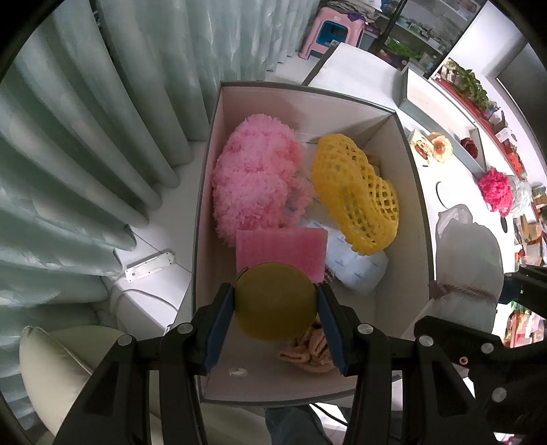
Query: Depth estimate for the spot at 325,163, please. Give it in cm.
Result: I'd estimate 15.1 cm.
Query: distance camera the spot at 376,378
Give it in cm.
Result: Its depth is about 4.8 cm.
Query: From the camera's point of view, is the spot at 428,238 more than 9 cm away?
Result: yes
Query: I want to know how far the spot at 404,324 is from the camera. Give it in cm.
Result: The camera is 17.6 cm from the spot at 404,324.
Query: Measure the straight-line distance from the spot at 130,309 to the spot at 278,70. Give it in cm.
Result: About 150.8 cm apart.
